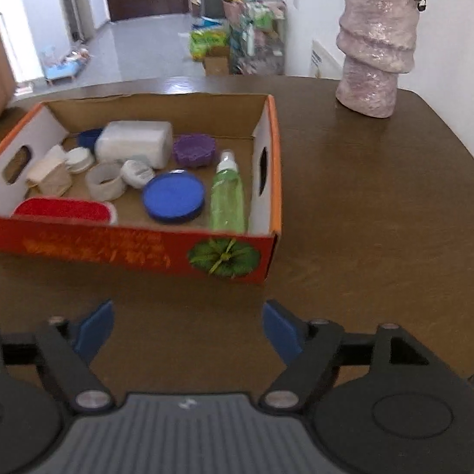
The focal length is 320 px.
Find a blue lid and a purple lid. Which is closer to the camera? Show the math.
Blue lid: at (174, 197), depth ≈ 33.9 cm
Purple lid: at (193, 150), depth ≈ 37.7 cm
Comparison: 33.9 < 37.7
Closer: blue lid
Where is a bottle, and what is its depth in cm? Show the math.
Pixel: (227, 205)
Edges: (211, 191), (243, 191)
Apparent size = 243 - 211 = 32 px
Actual size ≈ 3.2 cm
Distance from the camera = focal length · actual size / apparent size = 320 · 3.2 / 32 = 32.0 cm
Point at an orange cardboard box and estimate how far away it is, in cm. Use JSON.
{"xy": [241, 123], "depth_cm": 40.2}
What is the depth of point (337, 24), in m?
0.933
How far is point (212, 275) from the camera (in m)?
0.278
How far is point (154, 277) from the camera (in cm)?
29.4
